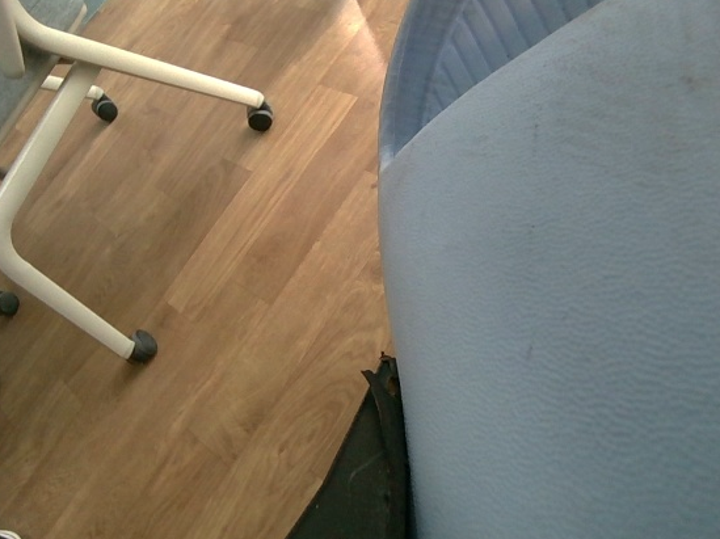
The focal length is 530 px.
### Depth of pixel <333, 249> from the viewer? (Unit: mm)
roughly 779 mm

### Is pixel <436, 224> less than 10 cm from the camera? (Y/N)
Y

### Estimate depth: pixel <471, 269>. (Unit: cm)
roughly 6.8 cm

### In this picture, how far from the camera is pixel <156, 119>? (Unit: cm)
roughly 107.8 cm

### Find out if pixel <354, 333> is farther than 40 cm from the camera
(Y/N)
Y

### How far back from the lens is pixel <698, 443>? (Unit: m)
roughly 0.063 m

